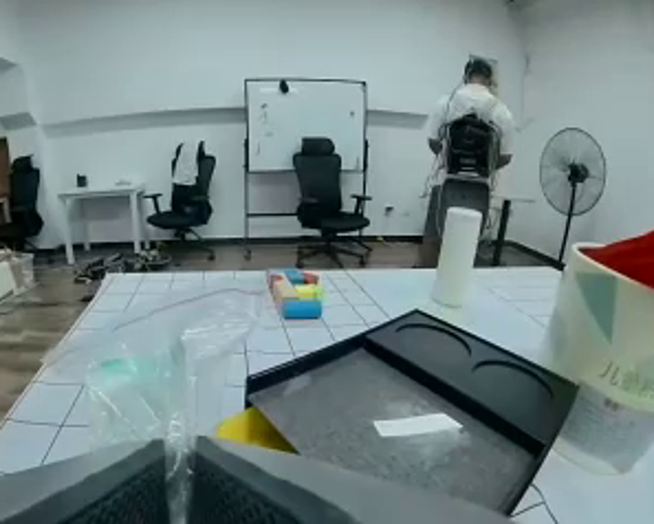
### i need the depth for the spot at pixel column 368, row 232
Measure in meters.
3.935 meters

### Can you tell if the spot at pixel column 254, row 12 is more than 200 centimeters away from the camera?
yep

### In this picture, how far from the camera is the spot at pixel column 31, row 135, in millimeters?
2344 millimeters

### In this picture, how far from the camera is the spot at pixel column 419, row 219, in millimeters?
4080 millimeters

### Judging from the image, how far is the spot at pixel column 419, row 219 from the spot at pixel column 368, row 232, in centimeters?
64.0 centimeters

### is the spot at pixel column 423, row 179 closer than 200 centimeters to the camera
nope

